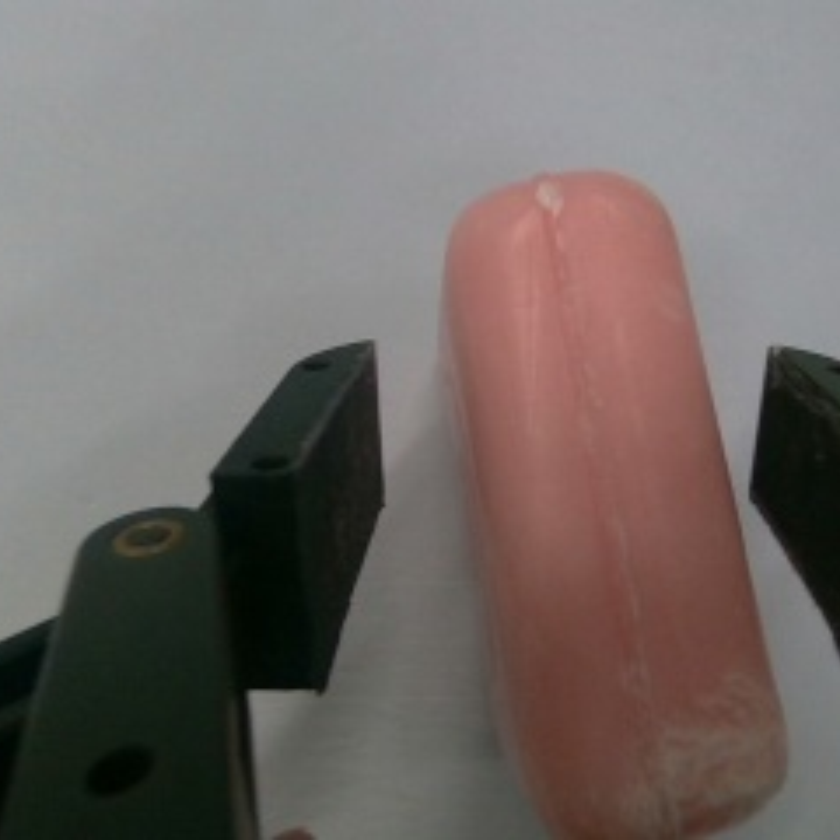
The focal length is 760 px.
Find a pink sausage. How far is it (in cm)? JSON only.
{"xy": [642, 719], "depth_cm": 8.0}
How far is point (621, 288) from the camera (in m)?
0.092
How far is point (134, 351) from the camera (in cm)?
13.5
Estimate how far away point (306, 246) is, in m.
0.141
